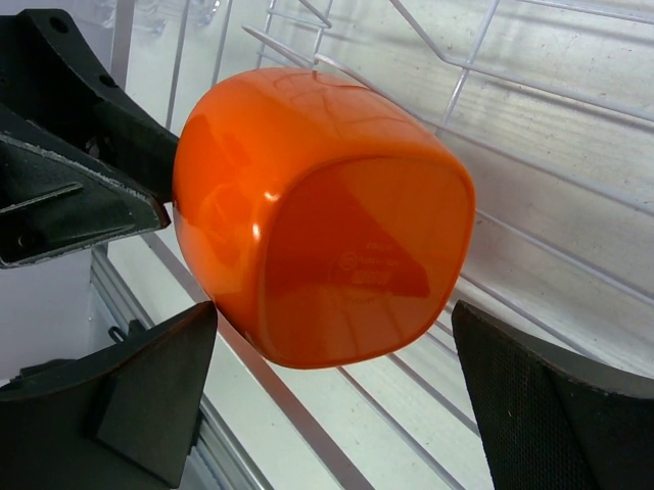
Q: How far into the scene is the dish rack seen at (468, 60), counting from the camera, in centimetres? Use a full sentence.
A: Judging by eye, the dish rack seen at (468, 60) is 20.8 cm from the camera.
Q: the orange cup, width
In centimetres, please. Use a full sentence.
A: A gripper closing on the orange cup needs an opening of about 11.8 cm.
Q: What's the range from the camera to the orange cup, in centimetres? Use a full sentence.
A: The estimated depth of the orange cup from the camera is 11.2 cm.
